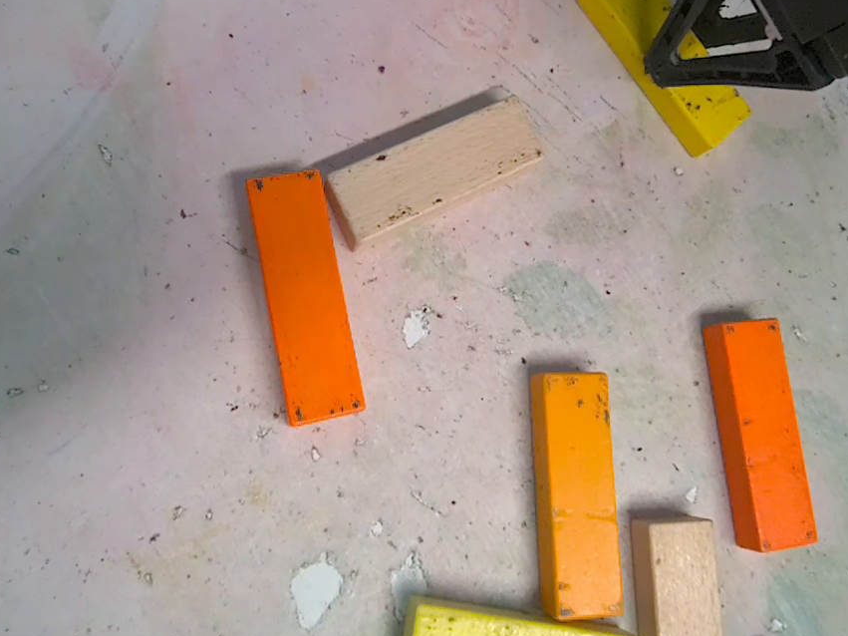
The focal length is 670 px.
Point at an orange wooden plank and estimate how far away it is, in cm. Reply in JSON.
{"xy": [772, 512], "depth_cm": 27.5}
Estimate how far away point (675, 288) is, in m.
0.297
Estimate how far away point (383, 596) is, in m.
0.251
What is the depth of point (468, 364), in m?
0.272
